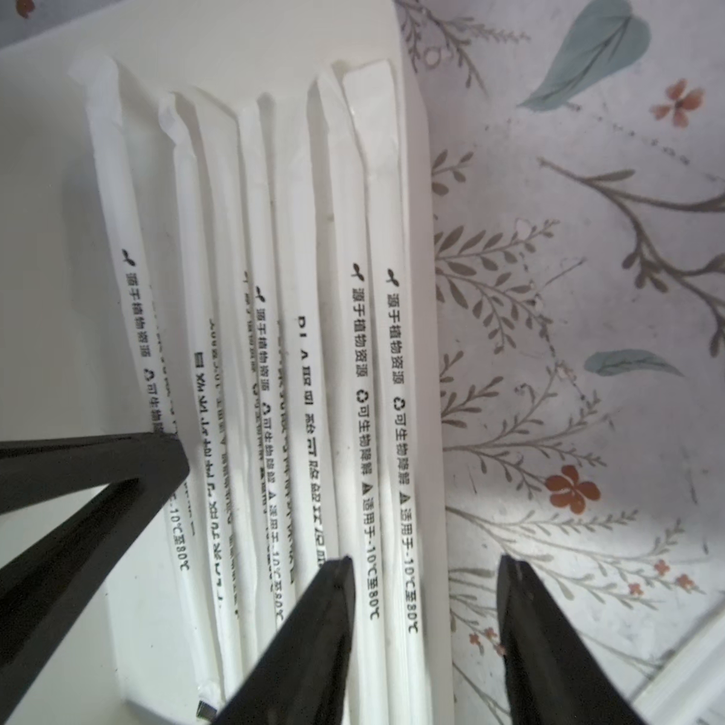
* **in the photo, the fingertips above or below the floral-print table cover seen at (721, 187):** below
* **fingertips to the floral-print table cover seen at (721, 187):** 7.6 cm to the right, 7.8 cm up, 4.9 cm forward
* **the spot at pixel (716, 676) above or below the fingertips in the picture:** below
